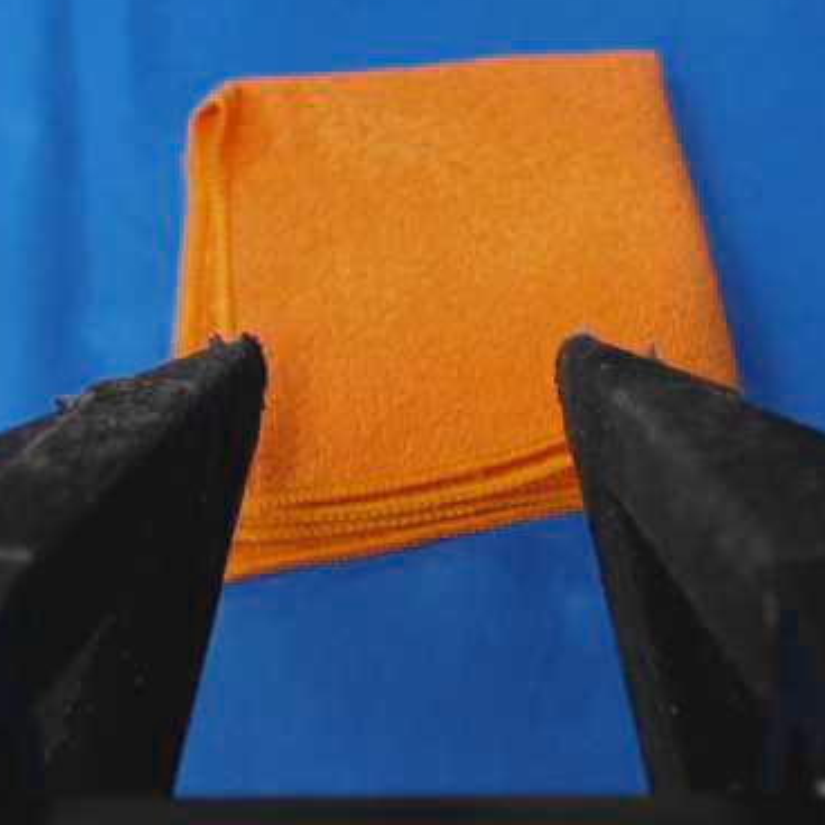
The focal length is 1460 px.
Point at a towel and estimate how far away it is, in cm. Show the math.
Position in the image: (411, 232)
Edge pixels: (175, 346), (702, 228)
Size in the image = √((702 − 175)² + (346 − 228)²) = 540 px
Physical size ≈ 15.0 cm
Depth = focal length × physical size / size in the image = 1460 × 15.0 / 540 = 40.6 cm
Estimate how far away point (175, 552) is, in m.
0.13
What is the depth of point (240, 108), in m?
0.44
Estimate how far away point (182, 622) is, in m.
0.13
